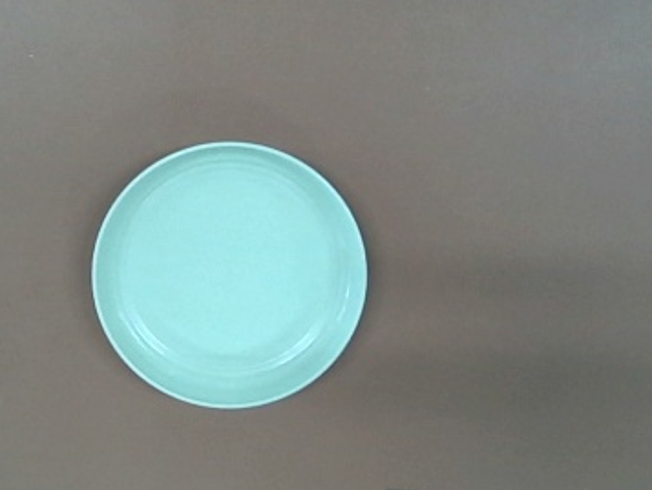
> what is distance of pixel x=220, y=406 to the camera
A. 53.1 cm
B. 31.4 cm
A. 53.1 cm
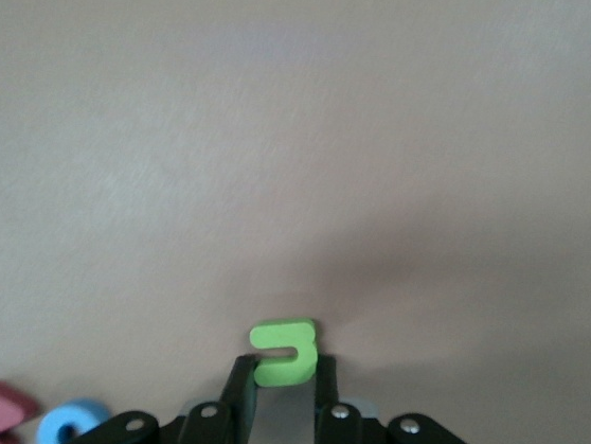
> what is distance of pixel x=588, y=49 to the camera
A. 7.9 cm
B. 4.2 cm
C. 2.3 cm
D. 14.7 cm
D. 14.7 cm
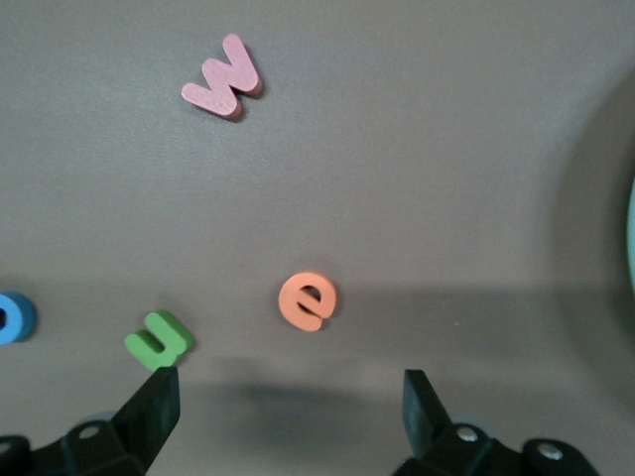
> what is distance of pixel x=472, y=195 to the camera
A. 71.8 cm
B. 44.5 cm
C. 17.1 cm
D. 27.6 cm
C. 17.1 cm
